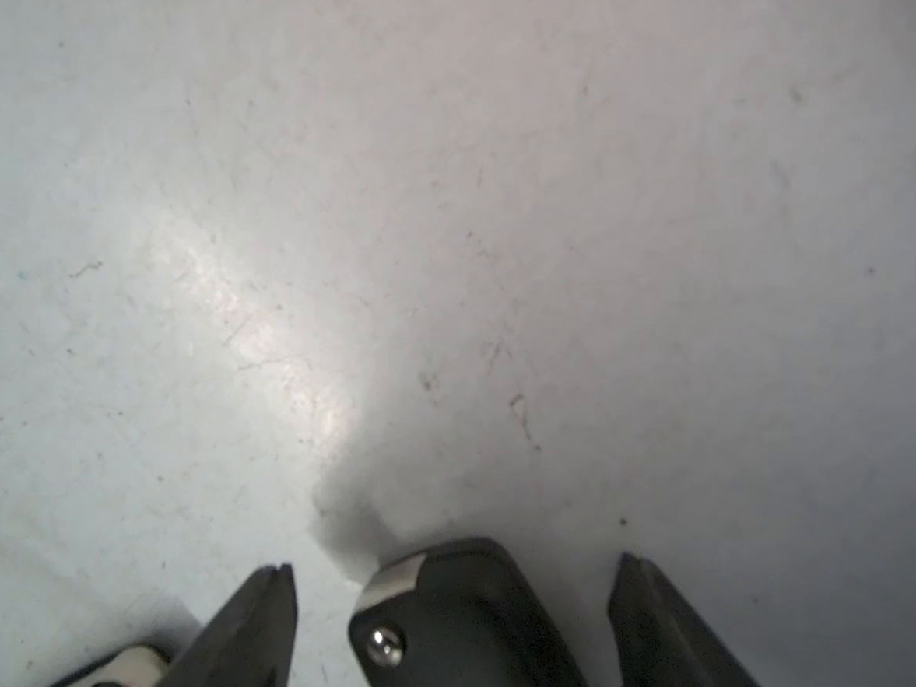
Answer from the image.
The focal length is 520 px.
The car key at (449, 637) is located 0.7 cm from the end effector's fingertips.
